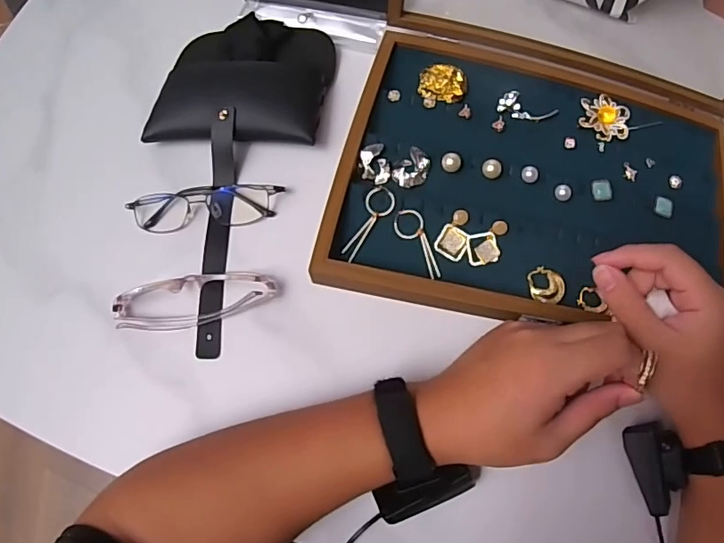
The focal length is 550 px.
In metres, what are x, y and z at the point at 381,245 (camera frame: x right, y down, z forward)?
(0.015, -0.020, 0.423)

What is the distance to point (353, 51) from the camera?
0.505 metres

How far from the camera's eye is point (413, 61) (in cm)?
47.4

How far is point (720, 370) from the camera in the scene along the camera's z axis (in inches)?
11.62

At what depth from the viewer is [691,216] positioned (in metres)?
0.414

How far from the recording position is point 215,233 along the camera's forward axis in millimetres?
449

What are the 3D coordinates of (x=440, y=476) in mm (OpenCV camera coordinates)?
(47, 133, 335)

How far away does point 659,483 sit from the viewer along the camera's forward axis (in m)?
0.327

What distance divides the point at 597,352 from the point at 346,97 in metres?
0.323

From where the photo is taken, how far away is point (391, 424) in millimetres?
323

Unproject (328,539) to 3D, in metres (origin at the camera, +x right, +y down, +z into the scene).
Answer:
(-0.033, 0.194, 0.370)

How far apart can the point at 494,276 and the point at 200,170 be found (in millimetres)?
263

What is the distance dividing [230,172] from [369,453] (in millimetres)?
262

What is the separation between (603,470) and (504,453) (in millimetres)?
121

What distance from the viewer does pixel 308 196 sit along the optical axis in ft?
1.496

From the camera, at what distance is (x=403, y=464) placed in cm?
32.3

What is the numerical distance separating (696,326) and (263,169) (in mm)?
359
